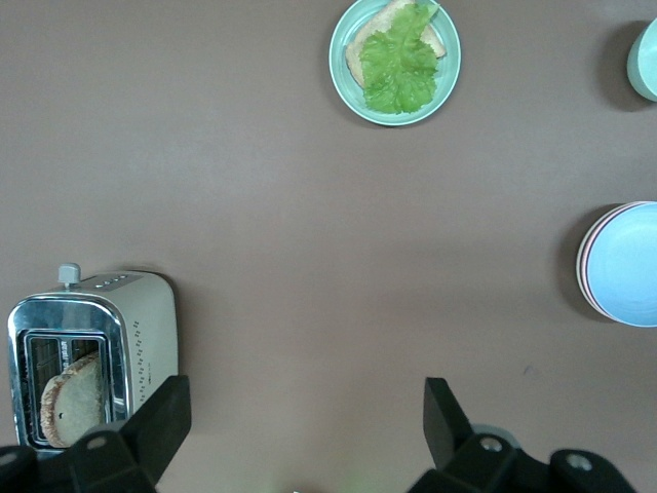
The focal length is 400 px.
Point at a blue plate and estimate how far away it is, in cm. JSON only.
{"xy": [628, 265], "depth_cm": 65.0}
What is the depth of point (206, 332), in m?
0.687
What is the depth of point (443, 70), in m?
0.617
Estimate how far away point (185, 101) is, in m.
0.635
